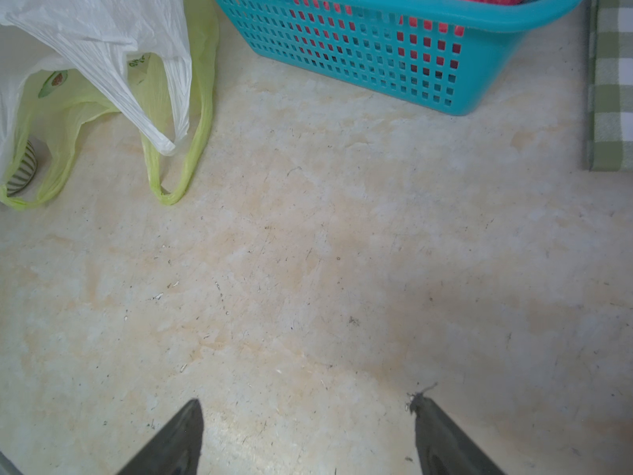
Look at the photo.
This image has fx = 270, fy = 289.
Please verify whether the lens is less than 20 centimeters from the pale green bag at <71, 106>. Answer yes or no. no
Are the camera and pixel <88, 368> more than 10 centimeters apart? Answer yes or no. yes
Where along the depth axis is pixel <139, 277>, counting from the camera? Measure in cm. 27.4 centimeters
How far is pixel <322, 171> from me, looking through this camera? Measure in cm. 26.3 centimeters
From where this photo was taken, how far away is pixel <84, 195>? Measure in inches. 13.3 inches
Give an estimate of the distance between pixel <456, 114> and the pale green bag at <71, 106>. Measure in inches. 19.4 inches
